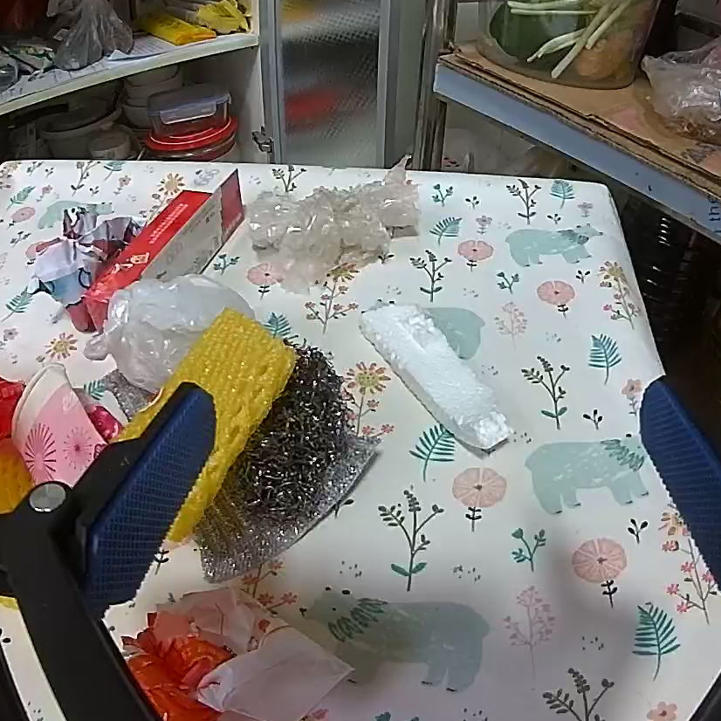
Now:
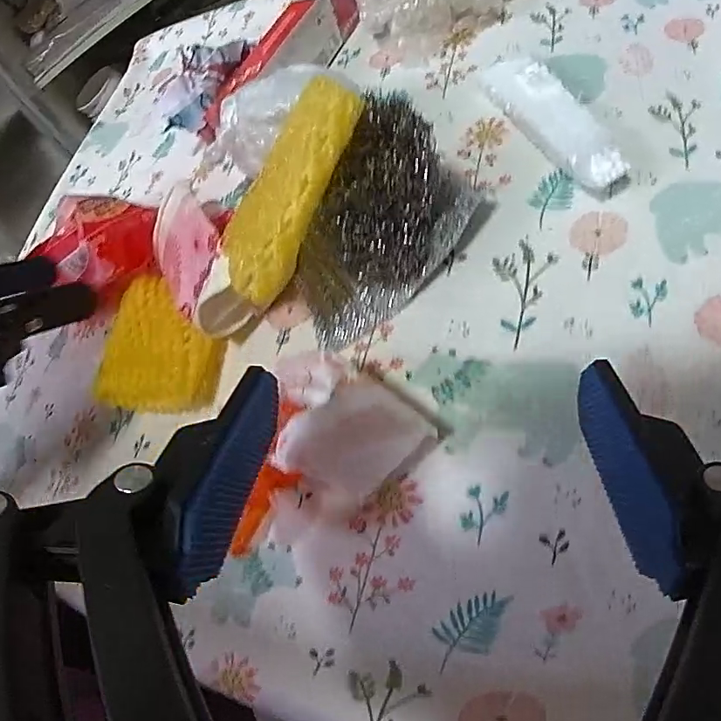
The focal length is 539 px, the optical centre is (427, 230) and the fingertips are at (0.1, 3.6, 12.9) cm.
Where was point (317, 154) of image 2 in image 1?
[250, 404]
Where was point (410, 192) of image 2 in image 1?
[320, 445]
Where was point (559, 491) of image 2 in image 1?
[467, 713]
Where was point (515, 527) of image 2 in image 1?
out of view
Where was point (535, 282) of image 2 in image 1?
[422, 530]
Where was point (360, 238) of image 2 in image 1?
[268, 484]
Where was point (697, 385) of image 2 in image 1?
[579, 616]
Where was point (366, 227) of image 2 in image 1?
[274, 473]
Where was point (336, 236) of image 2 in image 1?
[239, 477]
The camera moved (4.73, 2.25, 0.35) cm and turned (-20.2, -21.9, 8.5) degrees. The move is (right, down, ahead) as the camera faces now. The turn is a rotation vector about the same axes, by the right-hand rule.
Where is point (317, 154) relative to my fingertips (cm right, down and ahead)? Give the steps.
In image 1: (250, 404)
Lens distortion: noticeable, but triangulation still works here
Without the rotation = (250, 404) rotated by (20.2, 21.9, -8.5) degrees = (478, 211)
Parallax in x = 478 - 317 = 161 px
Pixels from centre = 478 - 427 = 51 px
Depth = (focal length * move right - pixels from centre * move ahead) / parallax = (539 * 4.73 - 51 * 0.35) / 161 = (2549.47 - 17.85) / 161 = 2531.62 / 161 = 15.7 cm
Right of the camera = (x - centre x) * depth / focal length = (317 - 427) * 15.7 / 539 = -3.2 cm
Down from the camera = (y - centre y) * depth / focal length = (154 - 230) * 15.7 / 539 = -2.2 cm
From the fingertips = (right, down, depth) - fingertips = (-3.2, -2.2, 15.7) - (0.1, 3.6, 12.9) = (-3.3, -5.8, 2.8) cm
Between the fingers? no
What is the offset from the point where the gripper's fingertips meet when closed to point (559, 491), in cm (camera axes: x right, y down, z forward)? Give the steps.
In image 1: (467, 713)
Lens distortion: noticeable, but triangulation still works here
Without the rotation = (467, 713) rotated by (20.2, 21.9, -8.5) degrees = (713, 454)
Parallax in x = 713 - 559 = 154 px
Pixels from centre = 713 - 427 = 286 px
Depth = (focal length * move right - pixels from centre * move ahead) / parallax = (539 * 4.73 - 286 * 0.35) / 154 = (2549.47 - 100.1) / 154 = 2449.37 / 154 = 15.9 cm
Right of the camera ≈ 4.4 cm
Down from the camera ≈ 8.6 cm
From the fingertips = (right, down, depth) - fingertips = (4.4, 8.6, 15.9) - (0.1, 3.6, 12.9) = (4.3, 5.0, 3.0) cm
Between the fingers? no
